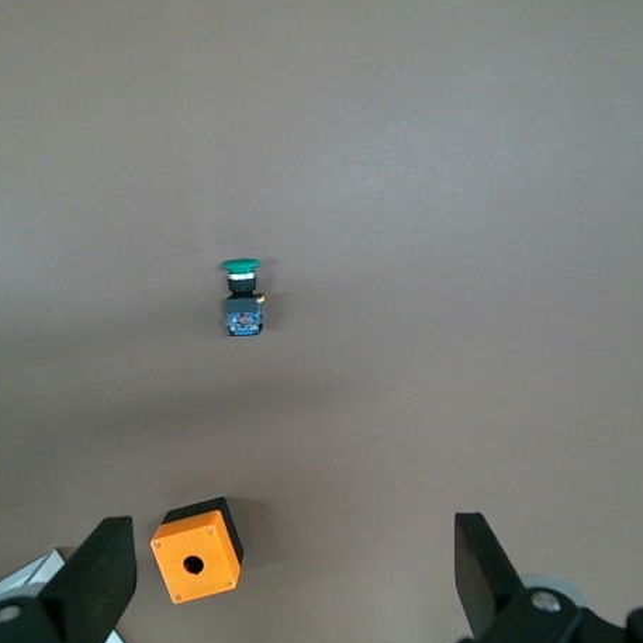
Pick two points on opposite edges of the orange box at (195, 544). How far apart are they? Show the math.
Real size ~ 10.1 cm
Edge pixels: (183, 506), (212, 594)
Size in the image = sqrt((212 - 183)**2 + (594 - 506)**2) = 93 px
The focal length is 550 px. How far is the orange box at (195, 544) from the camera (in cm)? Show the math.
Distance from the camera = focal length * real size / size in the image = 550 * 10.1 / 93 = 59.7 cm
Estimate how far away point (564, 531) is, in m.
0.642
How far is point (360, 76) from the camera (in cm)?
54.9
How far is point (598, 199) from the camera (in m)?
0.574
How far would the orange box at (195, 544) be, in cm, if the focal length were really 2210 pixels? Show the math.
Distance from the camera = focal length * real size / size in the image = 2210 * 10.1 / 93 = 240.0 cm
